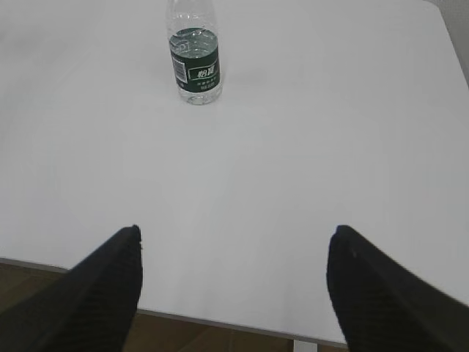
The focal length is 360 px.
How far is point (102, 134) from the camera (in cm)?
44.7
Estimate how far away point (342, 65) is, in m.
0.536
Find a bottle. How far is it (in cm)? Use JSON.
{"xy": [196, 55], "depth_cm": 42.0}
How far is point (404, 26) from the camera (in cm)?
60.1
